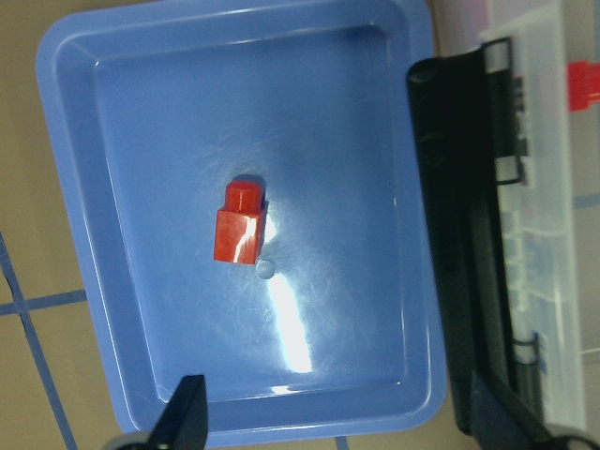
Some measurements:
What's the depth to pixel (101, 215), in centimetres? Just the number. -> 32.5
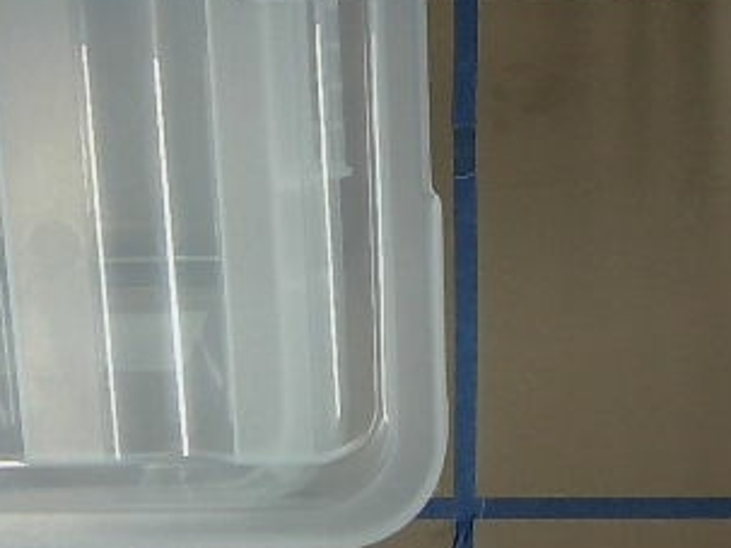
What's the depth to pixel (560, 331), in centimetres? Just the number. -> 50.5
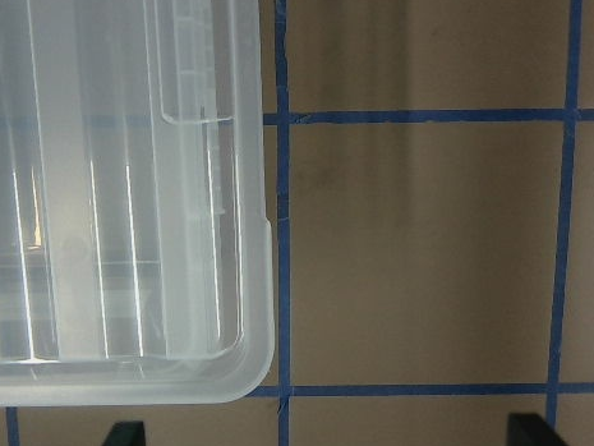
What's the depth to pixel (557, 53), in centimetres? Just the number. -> 49.2
